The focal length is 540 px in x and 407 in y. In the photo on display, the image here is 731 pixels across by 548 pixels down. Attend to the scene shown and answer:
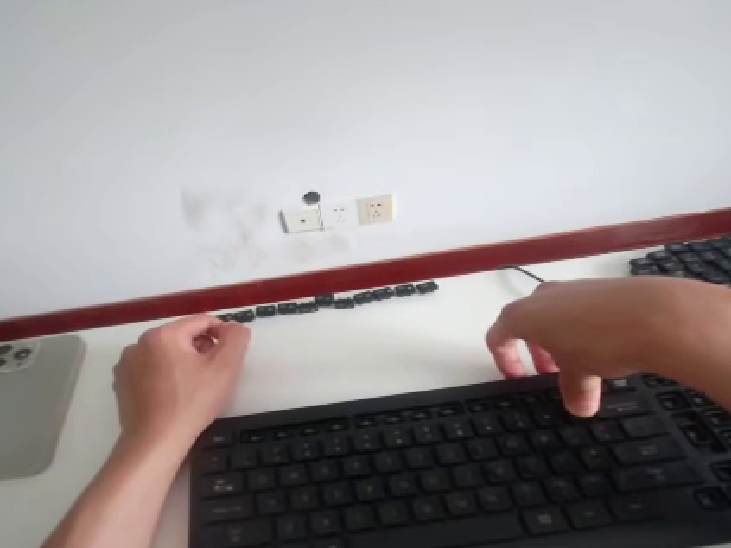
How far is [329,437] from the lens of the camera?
0.315 meters

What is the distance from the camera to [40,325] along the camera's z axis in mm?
1515

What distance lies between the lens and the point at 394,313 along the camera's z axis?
44.7cm

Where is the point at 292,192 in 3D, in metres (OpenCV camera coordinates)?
(-0.174, -0.243, 1.308)

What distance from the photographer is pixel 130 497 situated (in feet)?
0.870

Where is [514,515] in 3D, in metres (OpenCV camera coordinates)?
(0.081, 0.171, 0.268)

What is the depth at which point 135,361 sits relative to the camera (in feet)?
1.125

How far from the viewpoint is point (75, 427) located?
1.200ft

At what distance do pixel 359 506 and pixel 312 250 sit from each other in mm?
1108

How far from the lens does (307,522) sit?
0.888 feet

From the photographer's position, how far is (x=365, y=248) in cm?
139.1

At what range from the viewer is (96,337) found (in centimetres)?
45.0

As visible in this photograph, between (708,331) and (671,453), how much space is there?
13.9 centimetres

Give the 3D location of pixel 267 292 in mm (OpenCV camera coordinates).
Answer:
(-306, 80, 1654)

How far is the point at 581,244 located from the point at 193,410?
1443mm
